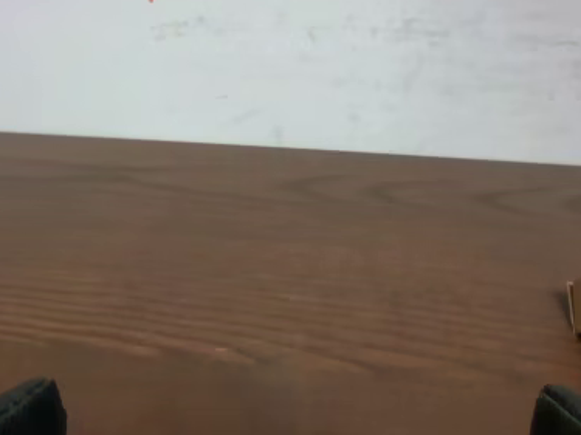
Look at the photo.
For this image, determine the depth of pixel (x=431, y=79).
57.0 cm

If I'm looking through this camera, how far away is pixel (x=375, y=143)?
61.5 cm

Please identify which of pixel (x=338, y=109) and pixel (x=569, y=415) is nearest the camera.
pixel (x=569, y=415)

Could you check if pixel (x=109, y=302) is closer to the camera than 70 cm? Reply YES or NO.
YES

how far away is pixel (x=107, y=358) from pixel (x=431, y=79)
44.5 cm

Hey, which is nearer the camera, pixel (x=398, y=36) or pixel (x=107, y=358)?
pixel (x=107, y=358)

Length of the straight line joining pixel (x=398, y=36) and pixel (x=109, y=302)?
40.4 cm

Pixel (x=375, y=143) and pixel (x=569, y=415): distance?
55.1 cm

